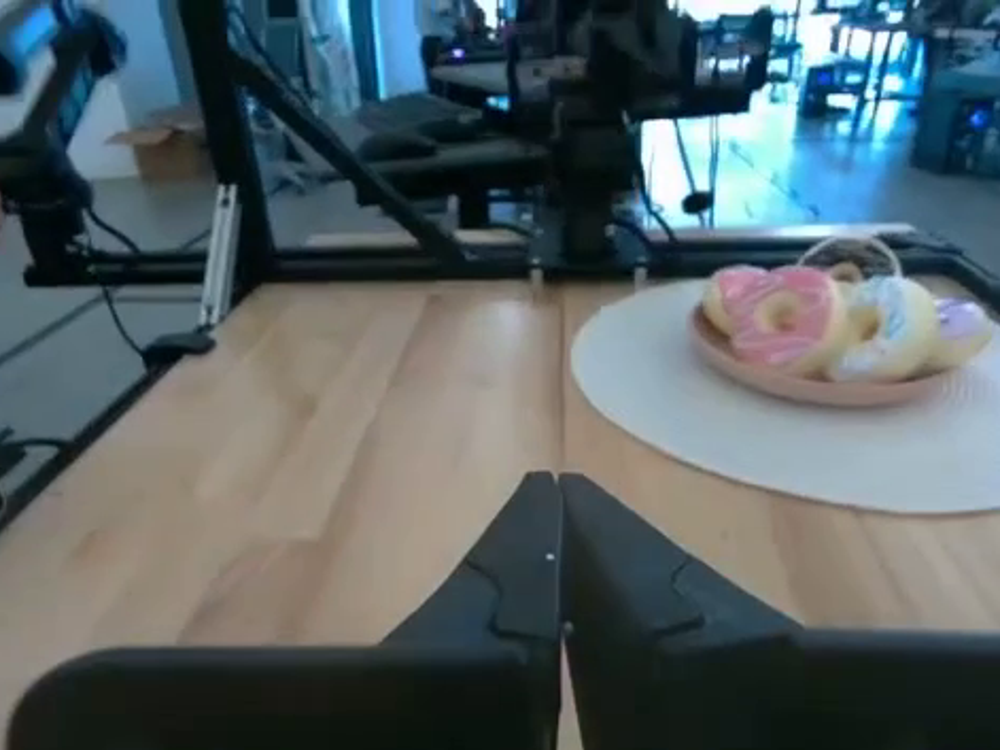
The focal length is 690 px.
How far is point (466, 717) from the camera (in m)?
0.04
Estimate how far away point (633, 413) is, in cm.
48.0
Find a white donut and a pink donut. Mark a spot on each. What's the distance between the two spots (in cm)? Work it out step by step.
White donut: pixel (892, 311), depth ≈ 45.2 cm
Pink donut: pixel (784, 309), depth ≈ 49.2 cm
Gap in the image plane ≈ 5.5 cm
Depth gap = 49.2 − 45.2 = 4.0 cm
Distance = √(gap in the image plane² + depth gap²) = √(5.5² + 4.0²) = 6.8 cm
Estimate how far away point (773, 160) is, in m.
4.41
